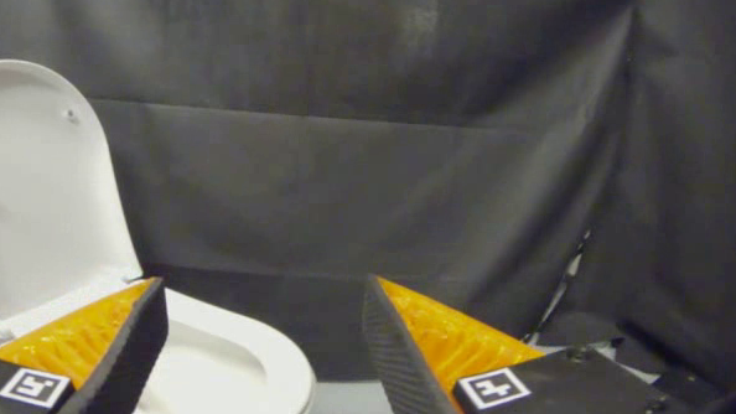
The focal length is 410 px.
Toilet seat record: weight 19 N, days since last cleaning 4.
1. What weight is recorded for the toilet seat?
The recorded weight of the toilet seat is 19 N.
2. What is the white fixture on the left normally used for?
Going to the bathroom.
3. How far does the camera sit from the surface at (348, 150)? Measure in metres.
Approximately 0.757 m.
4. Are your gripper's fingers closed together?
No, they're apart.
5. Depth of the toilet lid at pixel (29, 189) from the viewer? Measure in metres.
Roughly 0.416 m.
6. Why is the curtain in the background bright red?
The curtain isn't bright red; it's dark grey or black.
